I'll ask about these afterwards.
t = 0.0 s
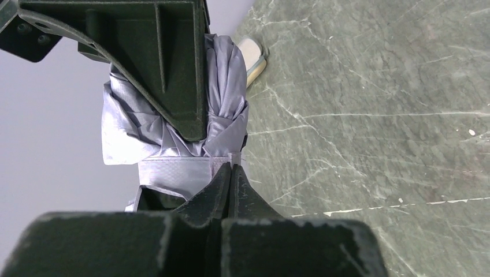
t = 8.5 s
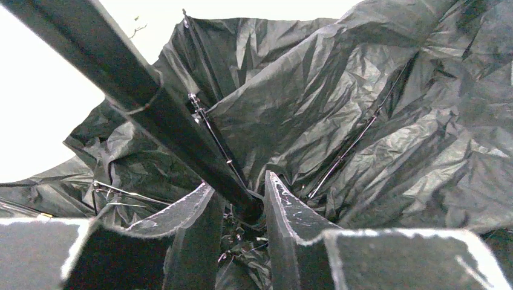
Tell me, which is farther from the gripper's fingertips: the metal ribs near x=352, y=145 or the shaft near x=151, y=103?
the metal ribs
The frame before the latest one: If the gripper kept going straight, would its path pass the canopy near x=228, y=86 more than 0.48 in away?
yes
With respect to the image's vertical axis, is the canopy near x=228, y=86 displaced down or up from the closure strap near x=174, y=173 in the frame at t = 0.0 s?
up
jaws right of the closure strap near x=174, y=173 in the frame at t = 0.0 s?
yes
